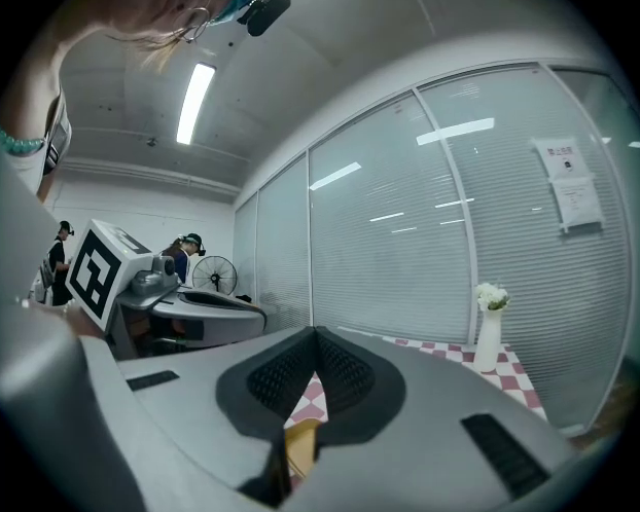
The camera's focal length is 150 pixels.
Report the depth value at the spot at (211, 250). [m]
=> 2.55 m
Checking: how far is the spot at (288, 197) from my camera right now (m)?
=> 1.59 m
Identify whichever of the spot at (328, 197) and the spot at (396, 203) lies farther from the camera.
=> the spot at (328, 197)
